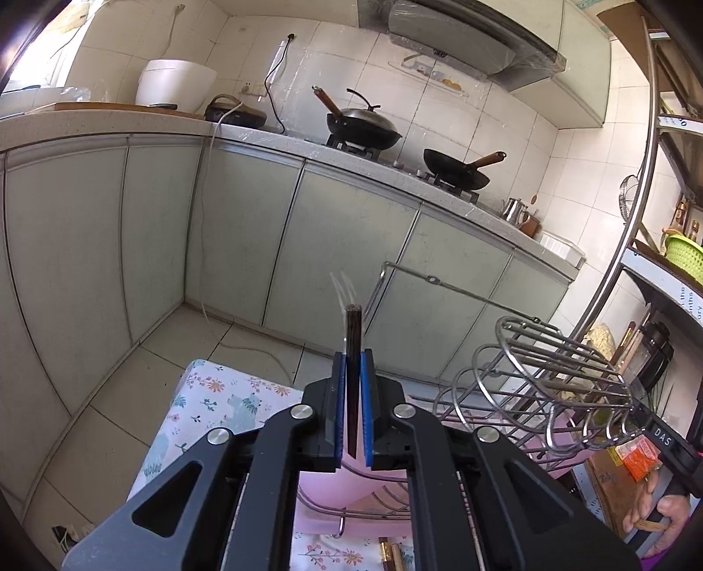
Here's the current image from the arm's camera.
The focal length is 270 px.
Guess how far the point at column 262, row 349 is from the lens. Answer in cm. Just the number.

103.0

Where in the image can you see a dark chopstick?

column 353, row 347

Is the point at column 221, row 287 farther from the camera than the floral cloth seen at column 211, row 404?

Yes

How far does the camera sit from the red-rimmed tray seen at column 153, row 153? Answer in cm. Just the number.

Not in the image

